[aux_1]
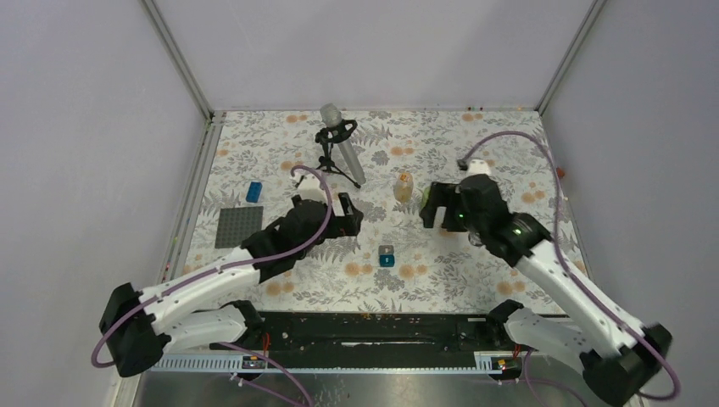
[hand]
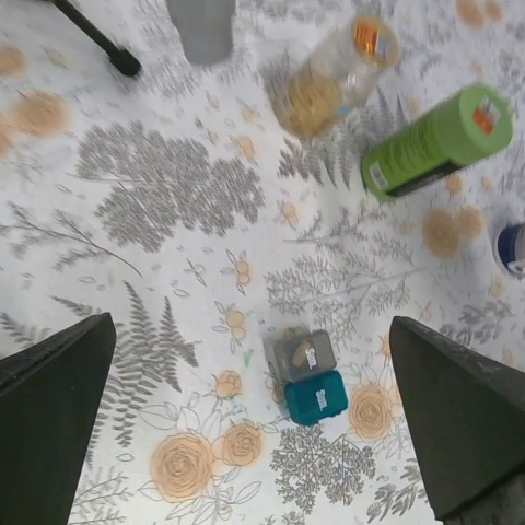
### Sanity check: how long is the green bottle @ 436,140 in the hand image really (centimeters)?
~11.7cm

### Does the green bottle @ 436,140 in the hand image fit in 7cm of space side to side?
yes

